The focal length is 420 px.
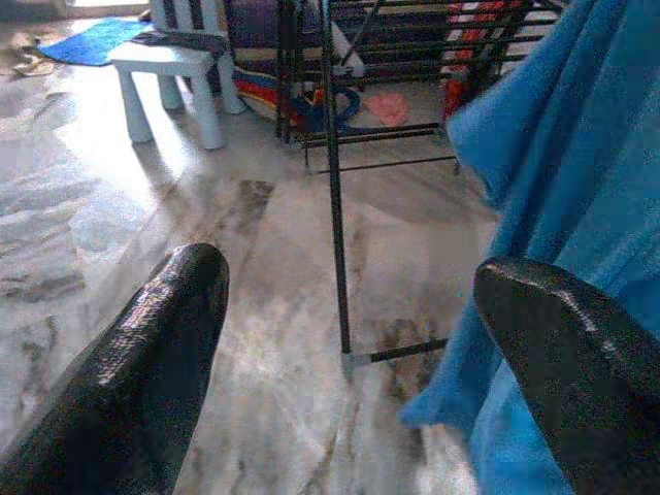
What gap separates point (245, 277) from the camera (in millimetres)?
953

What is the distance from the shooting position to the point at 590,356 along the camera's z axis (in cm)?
6.4

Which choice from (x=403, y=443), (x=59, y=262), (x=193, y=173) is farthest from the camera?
(x=193, y=173)

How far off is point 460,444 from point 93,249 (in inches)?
35.79

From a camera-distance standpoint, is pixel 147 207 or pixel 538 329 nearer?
pixel 538 329

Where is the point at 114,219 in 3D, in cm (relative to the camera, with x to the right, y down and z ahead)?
(-55.7, -7.3, 107.2)

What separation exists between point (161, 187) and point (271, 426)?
0.744 meters

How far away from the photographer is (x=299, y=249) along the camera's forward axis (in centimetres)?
101.7

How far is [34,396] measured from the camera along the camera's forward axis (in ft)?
2.499

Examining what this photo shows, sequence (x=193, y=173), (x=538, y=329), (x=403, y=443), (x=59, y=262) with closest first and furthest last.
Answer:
(x=538, y=329) < (x=403, y=443) < (x=59, y=262) < (x=193, y=173)

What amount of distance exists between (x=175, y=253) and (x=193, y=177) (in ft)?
3.871

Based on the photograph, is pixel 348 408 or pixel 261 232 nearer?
pixel 348 408

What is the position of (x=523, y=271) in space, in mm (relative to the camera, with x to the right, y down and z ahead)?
(38, 5, 83)

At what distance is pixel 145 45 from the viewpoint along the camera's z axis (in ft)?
3.892

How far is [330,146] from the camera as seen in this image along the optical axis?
2.057 ft

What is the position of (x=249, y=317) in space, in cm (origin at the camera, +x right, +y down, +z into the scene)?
(-17.5, 14.6, 88.2)

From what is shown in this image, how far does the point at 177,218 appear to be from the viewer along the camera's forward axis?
108.0 cm

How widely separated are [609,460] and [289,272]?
3.003ft

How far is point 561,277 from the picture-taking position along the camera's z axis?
2.99 inches

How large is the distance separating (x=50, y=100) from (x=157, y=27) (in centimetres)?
52.4

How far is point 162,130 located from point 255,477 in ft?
3.622

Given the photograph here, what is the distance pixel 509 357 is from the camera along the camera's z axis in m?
0.090

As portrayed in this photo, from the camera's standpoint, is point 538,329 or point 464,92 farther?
point 464,92
